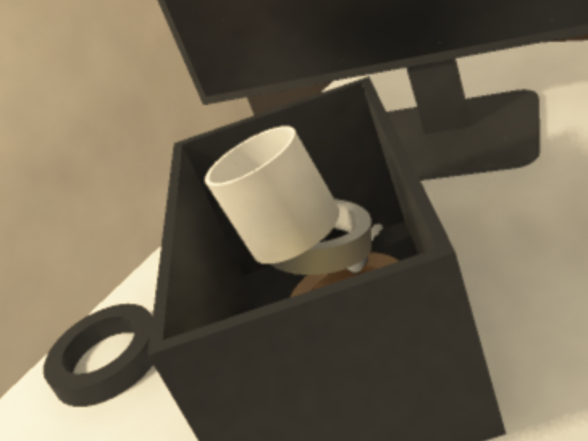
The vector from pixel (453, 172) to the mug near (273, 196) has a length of 13 inches.
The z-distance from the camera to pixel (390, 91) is 42 inches.
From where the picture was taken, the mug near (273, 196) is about 22 inches away.
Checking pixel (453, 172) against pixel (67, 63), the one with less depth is pixel (453, 172).
